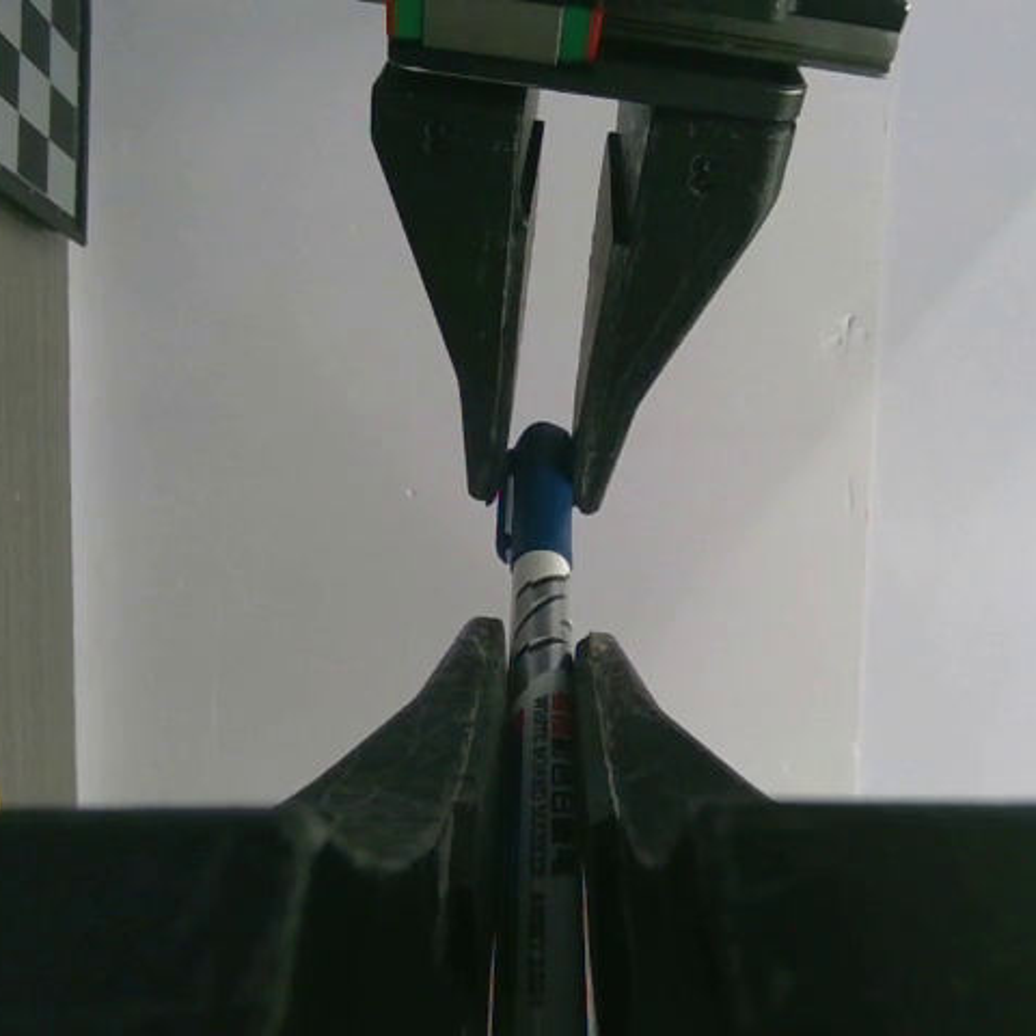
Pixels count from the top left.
Measure the width of the blue marker cap from the image. Give it in millimetres. Reply in plain English.
The blue marker cap measures 14 millimeters across.
